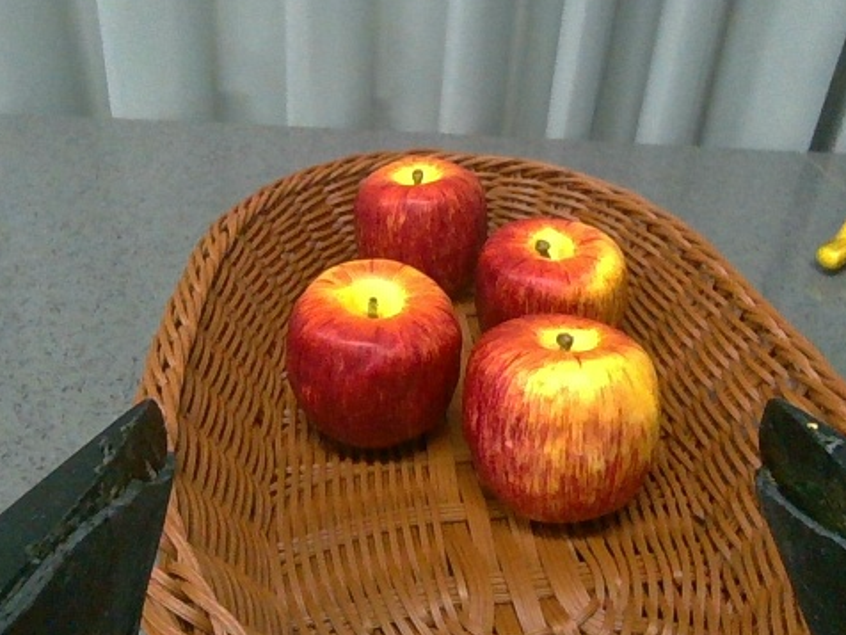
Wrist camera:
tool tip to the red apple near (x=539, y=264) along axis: 186 mm
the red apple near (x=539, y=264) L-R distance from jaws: right 57 mm
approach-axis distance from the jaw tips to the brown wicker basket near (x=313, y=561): 79 mm
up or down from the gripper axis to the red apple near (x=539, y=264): down
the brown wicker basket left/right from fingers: left 34 mm
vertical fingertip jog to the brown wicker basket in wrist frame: down 138 mm
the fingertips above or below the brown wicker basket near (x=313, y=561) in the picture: above
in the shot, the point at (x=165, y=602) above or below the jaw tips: below
